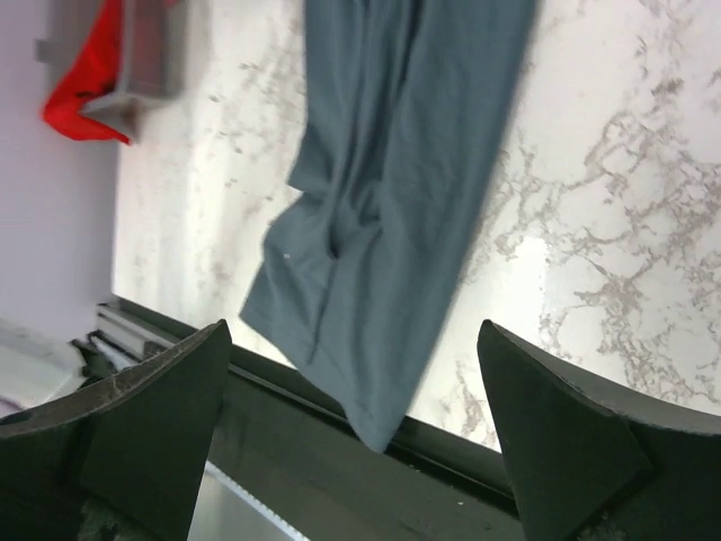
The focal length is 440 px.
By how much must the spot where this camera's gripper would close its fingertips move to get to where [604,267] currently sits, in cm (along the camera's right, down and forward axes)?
(14.3, -2.3, 10.2)

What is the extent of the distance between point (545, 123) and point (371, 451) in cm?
27.8

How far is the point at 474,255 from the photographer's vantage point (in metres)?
0.304

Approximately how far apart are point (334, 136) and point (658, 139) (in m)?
0.234

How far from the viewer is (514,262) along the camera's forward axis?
0.285 meters

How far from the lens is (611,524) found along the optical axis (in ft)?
0.242

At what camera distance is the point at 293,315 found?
424mm

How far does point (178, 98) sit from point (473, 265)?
0.480m

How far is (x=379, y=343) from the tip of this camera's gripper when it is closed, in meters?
0.208

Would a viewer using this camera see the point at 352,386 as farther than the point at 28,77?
No

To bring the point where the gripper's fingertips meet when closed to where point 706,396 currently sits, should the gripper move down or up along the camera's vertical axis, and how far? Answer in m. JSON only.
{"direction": "down", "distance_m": 0.042}

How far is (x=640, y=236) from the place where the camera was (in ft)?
0.783

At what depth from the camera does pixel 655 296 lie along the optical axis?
0.234 meters

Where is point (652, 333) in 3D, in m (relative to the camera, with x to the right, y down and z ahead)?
(0.159, 0.033, 0.235)

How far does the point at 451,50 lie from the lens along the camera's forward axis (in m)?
0.310

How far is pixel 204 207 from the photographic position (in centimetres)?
54.0

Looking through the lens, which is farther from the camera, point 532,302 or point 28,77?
point 28,77

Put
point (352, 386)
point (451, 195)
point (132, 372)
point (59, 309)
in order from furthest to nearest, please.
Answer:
point (59, 309), point (352, 386), point (451, 195), point (132, 372)

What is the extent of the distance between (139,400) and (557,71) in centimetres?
28.5

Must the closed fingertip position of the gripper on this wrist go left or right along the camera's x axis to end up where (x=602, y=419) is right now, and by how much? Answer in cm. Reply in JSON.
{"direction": "right", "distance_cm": 4.4}

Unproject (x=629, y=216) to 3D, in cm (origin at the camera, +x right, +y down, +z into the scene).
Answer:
(15.0, -3.0, 24.2)

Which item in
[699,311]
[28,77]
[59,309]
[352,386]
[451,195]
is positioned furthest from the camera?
[59,309]

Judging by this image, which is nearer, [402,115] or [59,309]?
[402,115]

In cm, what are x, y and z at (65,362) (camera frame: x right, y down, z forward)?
(-31.4, 9.7, 46.8)

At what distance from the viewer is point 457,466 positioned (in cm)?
31.6

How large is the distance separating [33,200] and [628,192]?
31.57 inches

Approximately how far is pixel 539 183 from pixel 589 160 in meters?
0.031
